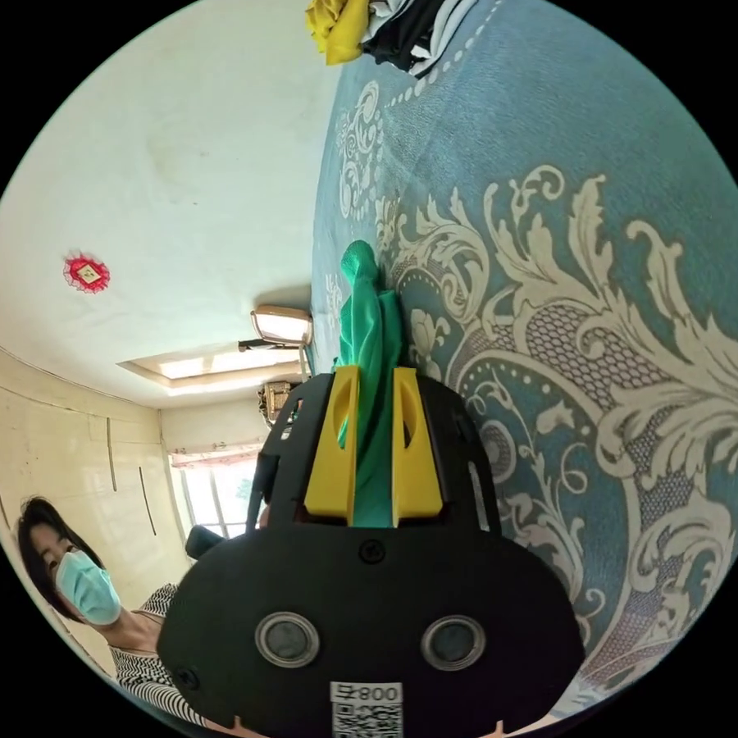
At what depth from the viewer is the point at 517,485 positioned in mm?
106

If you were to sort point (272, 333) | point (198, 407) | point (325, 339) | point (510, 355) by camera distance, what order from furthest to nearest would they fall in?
point (198, 407) > point (272, 333) > point (325, 339) > point (510, 355)

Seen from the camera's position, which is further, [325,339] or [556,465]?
[325,339]

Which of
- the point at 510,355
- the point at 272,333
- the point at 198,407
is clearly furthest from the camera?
the point at 198,407

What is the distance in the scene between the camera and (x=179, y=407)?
135.97 inches

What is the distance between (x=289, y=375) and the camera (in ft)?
10.18

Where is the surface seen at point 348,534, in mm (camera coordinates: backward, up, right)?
(-47, -40, -5)

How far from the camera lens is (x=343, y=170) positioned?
37.8cm

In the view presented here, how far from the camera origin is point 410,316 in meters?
0.21

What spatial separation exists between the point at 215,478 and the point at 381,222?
5038 mm

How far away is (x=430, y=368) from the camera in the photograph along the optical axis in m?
0.19

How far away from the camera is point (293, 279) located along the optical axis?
1.20 meters

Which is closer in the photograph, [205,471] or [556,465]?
[556,465]

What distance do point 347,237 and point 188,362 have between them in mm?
2613

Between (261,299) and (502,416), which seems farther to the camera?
(261,299)

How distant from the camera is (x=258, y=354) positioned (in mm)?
2402

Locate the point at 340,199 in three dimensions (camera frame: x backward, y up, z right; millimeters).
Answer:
(-425, 370, -63)

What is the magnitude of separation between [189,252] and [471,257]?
1.19 metres

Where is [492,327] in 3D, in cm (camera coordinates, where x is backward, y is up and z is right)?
(-11.7, 2.4, 6.9)

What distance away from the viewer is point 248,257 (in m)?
0.94

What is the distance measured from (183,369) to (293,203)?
8.527 ft

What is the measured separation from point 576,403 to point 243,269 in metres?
1.30

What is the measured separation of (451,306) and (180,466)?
5043mm
